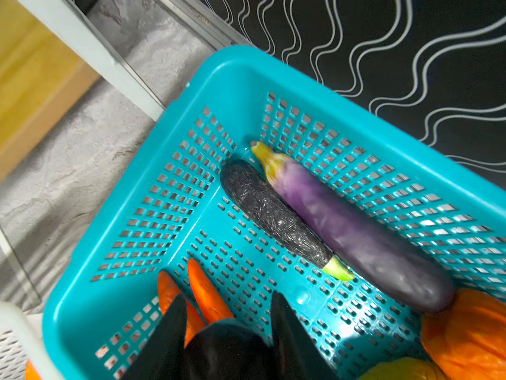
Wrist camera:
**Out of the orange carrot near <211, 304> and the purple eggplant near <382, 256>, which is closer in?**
the purple eggplant

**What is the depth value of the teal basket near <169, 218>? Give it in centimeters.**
21.7 cm

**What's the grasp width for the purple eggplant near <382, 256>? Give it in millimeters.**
42 mm

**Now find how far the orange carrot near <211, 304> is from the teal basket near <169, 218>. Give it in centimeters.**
9.3 cm

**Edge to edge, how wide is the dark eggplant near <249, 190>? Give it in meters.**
0.031 m

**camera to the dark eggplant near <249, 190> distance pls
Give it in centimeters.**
20.9 cm

